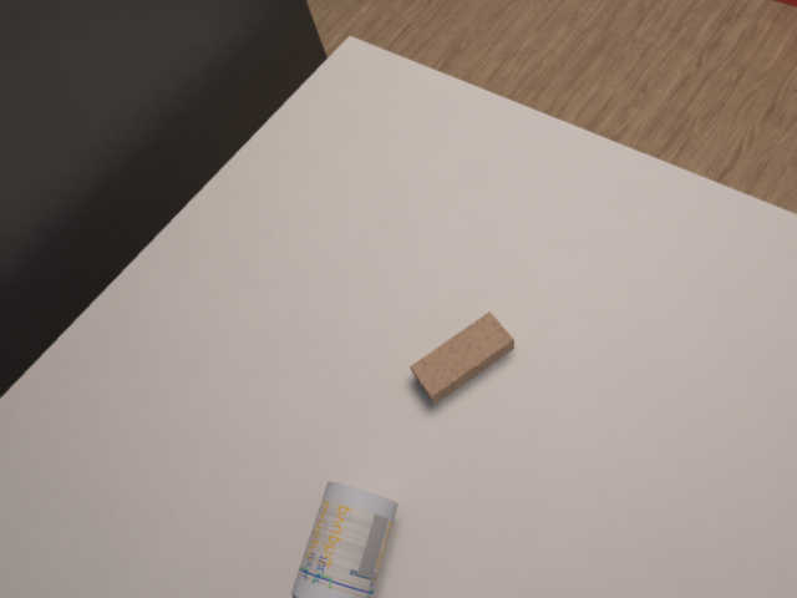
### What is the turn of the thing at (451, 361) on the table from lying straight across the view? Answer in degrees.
33

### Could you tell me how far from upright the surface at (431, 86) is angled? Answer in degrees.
90

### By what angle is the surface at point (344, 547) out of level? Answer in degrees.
13

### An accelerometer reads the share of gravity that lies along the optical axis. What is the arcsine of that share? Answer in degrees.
61

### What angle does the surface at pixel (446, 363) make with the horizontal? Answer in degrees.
0

